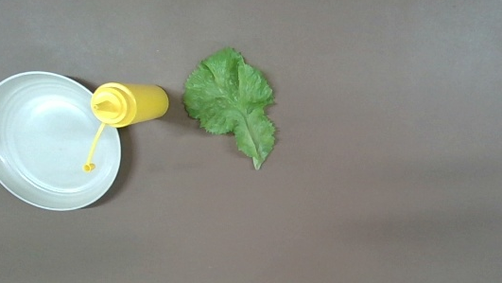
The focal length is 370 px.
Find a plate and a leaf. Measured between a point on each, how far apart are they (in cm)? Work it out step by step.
Plate: pixel (40, 125), depth: about 52.8 cm
Leaf: pixel (229, 93), depth: about 51.3 cm
Gap across the image: about 28.2 cm
Depth gap = 52.8 - 51.3 = 1.5 cm
Straight-line distance = sqrt(gap across the image^2 + depth gap^2) = sqrt(28.2^2 + 1.5^2) = 28.2 cm
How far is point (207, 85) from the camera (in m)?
0.513
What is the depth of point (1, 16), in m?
0.493
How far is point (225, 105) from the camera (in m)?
0.518
